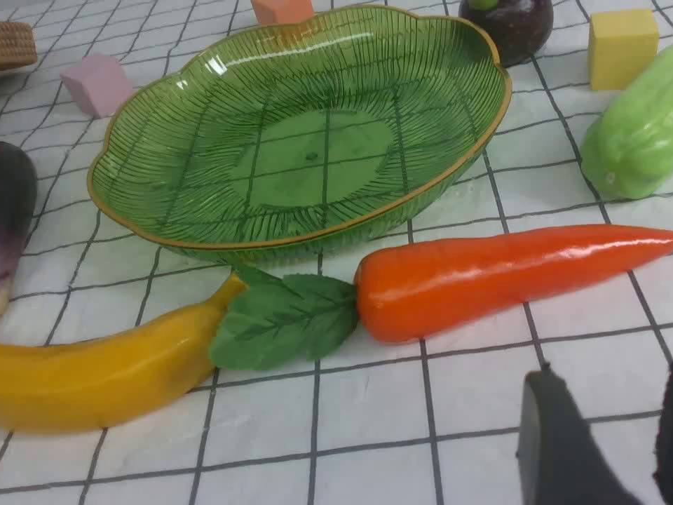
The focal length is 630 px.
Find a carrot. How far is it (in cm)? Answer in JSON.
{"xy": [437, 283], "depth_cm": 26.2}
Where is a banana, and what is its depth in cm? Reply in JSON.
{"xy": [78, 386], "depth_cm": 26.4}
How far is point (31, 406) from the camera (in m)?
0.269
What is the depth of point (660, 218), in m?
0.305
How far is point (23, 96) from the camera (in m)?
0.574
